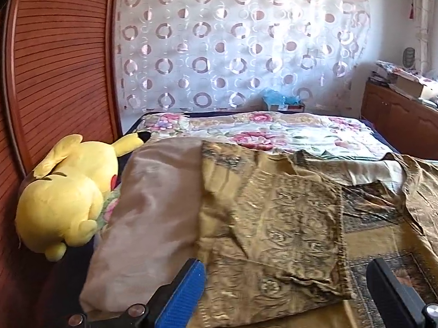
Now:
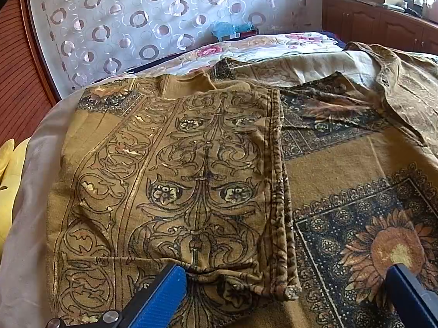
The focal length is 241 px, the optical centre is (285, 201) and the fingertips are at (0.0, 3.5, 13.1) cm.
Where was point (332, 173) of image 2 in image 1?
[368, 244]
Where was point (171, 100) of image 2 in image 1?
[268, 174]
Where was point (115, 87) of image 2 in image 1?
[228, 150]
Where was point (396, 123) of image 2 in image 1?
[409, 220]
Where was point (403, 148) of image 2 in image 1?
[410, 236]
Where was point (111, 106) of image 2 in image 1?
[230, 165]
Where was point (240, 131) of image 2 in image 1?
[318, 210]
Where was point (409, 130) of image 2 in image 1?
[416, 225]
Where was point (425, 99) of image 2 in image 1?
[433, 203]
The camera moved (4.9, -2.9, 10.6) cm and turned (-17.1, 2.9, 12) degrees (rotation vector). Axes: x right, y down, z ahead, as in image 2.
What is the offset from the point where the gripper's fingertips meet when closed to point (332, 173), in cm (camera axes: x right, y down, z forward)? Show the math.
Match in image 1: (368, 244)
Lens distortion: too large to triangulate
Estimated depth ≈ 14.3 cm
Right of the camera = (x − centre x) × depth / focal length = (332 − 285) × 14.3 / 241 = 2.8 cm
Down from the camera = (y − centre y) × depth / focal length = (173 − 201) × 14.3 / 241 = -1.7 cm
From the fingertips = (right, down, depth) − fingertips = (2.8, -1.7, 14.3) − (0.0, 3.5, 13.1) = (2.8, -5.2, 1.2) cm
If I closed now, would that point be between the fingertips? no
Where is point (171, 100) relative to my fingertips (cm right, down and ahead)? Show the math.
Match in image 1: (268, 174)
Lens distortion: too large to triangulate
Estimated depth ≈ 18.8 cm
Right of the camera ≈ -10.4 cm
Down from the camera ≈ -9.2 cm
From the fingertips = (right, down, depth) − fingertips = (-10.4, -9.2, 18.8) − (0.0, 3.5, 13.1) = (-10.4, -12.7, 5.7) cm
If I closed now, would that point be between the fingertips? no
